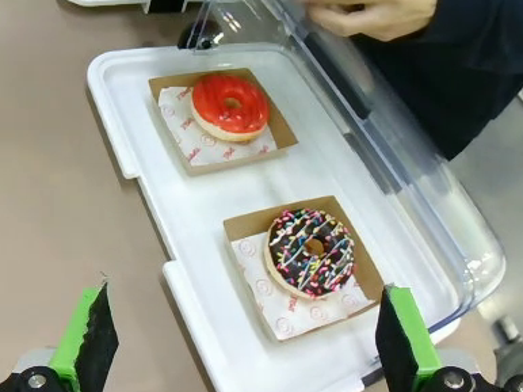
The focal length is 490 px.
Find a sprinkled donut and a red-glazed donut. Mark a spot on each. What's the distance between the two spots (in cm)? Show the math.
Sprinkled donut: pixel (310, 247), depth ≈ 47.4 cm
Red-glazed donut: pixel (229, 107), depth ≈ 56.8 cm
Difference across the image ≈ 16.8 cm
Depth difference = 56.8 - 47.4 = 9.4 cm
Distance = √(difference across the image² + depth difference²) = √(16.8² + 9.4²) = 19.3 cm
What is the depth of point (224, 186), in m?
0.529
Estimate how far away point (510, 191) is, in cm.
226.9
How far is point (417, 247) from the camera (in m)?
0.553
